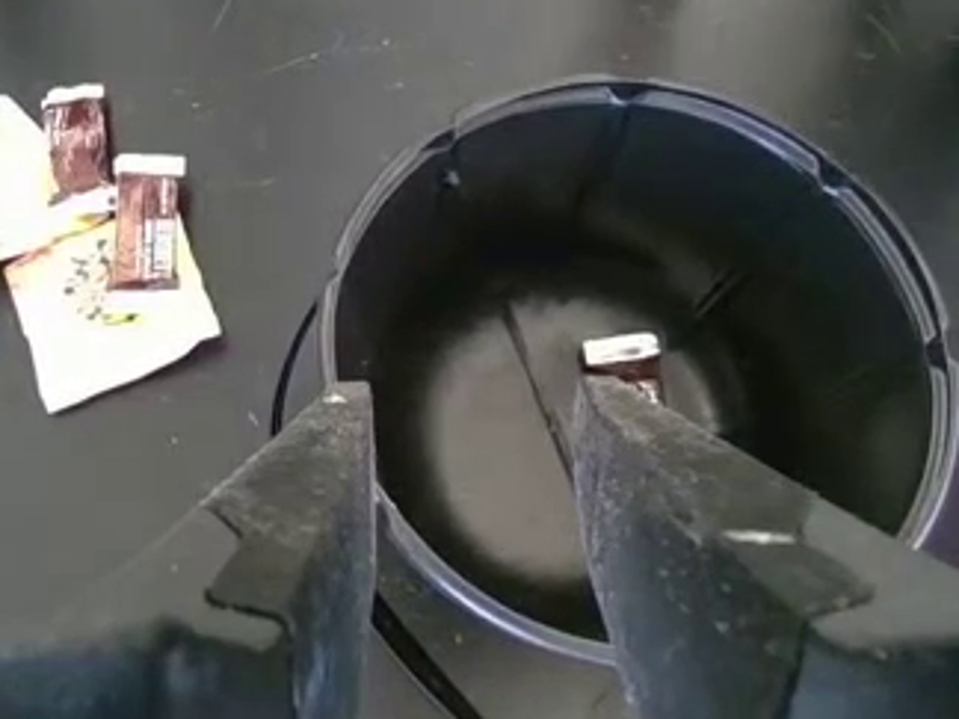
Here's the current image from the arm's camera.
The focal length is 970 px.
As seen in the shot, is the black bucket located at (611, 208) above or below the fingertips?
The black bucket located at (611, 208) appears above the fingertips in the shot.
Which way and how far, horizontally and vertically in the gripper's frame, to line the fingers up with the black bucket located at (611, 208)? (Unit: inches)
The gripper should go 3.1 inches right and 2.0 inches down.
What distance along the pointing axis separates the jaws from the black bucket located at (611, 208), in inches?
10.2 inches forward.
